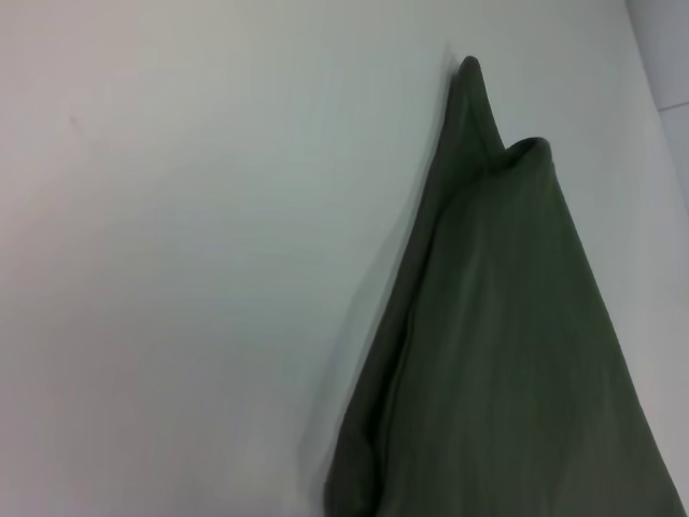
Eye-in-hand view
When the spot at x=657, y=301 and the spot at x=329, y=278 are compared by camera distance, the farther is the spot at x=657, y=301.
The spot at x=16, y=437 appears at a camera distance of 119 millimetres.
The distance between the camera and the spot at x=421, y=378 comes out to 238 millimetres.
From the viewpoint of this photo, the spot at x=33, y=307 is 125 millimetres away.
Measured from the camera, the spot at x=158, y=94 is 162 millimetres away.
